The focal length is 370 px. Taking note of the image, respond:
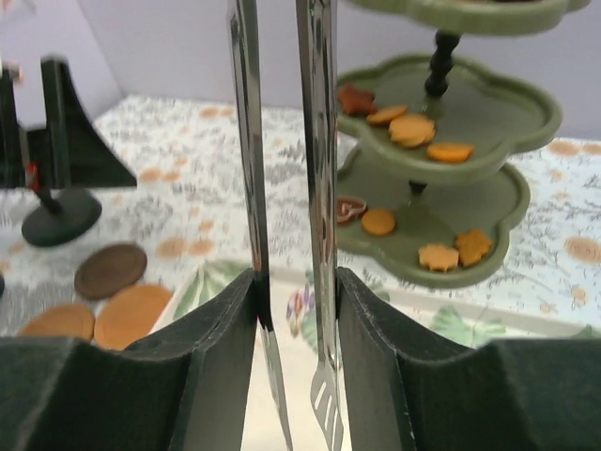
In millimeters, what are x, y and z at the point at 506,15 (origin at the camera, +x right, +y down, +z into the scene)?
(133, -139, 237)

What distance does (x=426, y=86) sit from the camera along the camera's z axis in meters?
0.379

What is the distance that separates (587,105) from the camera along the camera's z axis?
52.9 cm

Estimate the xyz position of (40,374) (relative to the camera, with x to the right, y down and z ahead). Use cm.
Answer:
(-2.3, 1.3, 3.2)

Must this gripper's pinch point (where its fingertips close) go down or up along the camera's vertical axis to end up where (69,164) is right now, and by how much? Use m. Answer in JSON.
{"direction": "up", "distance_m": 0.069}

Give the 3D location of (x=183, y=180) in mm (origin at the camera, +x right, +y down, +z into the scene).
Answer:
(-185, -77, 582)

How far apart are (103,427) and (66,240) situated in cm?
55.8

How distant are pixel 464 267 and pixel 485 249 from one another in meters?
0.033

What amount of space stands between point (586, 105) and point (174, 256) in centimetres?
61.8

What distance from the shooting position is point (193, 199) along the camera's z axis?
0.547m

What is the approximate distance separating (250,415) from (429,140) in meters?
0.296

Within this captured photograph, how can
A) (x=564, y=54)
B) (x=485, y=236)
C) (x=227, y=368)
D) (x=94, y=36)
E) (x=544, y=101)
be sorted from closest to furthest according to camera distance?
(x=227, y=368), (x=544, y=101), (x=485, y=236), (x=564, y=54), (x=94, y=36)

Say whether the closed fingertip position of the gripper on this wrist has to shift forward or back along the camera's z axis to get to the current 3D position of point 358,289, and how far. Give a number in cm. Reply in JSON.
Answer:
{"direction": "back", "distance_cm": 3.3}

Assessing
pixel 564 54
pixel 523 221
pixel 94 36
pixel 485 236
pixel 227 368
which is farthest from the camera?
pixel 94 36

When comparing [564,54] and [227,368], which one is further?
[564,54]

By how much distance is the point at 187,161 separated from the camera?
2.037 feet

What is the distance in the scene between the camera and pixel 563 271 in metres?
0.395

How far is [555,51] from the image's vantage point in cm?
49.5

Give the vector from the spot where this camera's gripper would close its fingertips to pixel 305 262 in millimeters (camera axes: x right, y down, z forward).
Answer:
(7, 20, 293)

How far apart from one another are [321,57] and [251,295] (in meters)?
0.075

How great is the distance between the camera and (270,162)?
0.593 meters

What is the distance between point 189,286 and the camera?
1.378ft

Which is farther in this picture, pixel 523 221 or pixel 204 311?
pixel 523 221

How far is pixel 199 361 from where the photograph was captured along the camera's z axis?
0.064 metres

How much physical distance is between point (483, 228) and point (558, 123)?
13.8 centimetres

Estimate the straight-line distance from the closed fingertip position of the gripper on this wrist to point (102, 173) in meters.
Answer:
0.251

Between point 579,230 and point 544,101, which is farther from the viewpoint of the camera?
point 579,230
